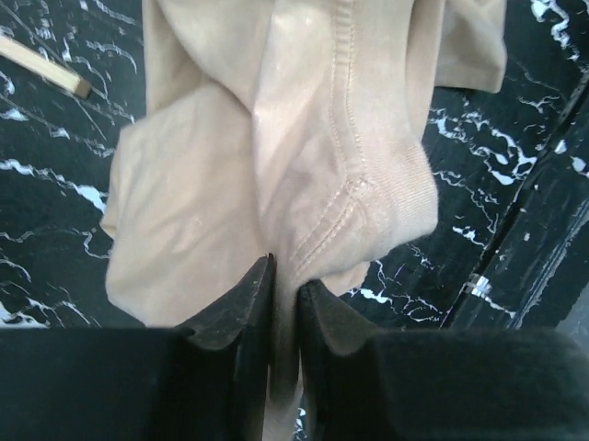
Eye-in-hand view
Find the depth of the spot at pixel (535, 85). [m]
0.341 m.
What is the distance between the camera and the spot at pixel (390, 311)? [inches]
13.9 in.
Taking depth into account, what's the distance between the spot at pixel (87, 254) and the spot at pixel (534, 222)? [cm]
42.5 cm.
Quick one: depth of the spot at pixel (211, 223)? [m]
0.226 m.
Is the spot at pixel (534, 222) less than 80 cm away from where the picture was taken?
Yes.
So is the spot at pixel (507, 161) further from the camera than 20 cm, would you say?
Yes.
